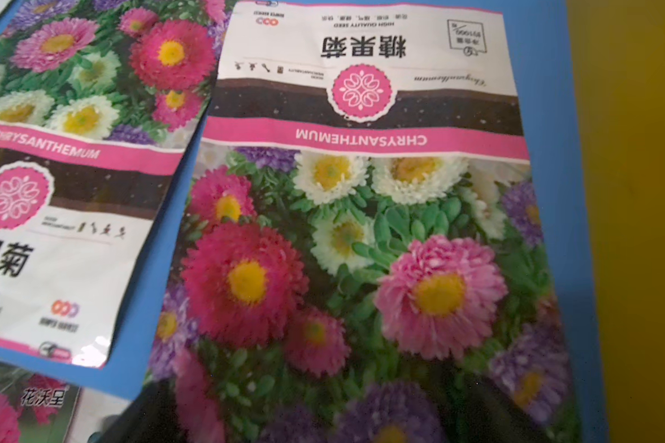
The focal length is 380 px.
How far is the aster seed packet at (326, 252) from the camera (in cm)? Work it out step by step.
Actual size ~ 11.6 cm
Edges: (175, 252), (545, 252)
Apparent size = 545 - 175 = 370 px
Distance from the camera = focal length * actual size / apparent size = 380 * 11.6 / 370 = 11.9 cm
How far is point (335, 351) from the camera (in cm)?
10.7
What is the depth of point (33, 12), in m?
0.19
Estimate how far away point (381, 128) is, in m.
0.14
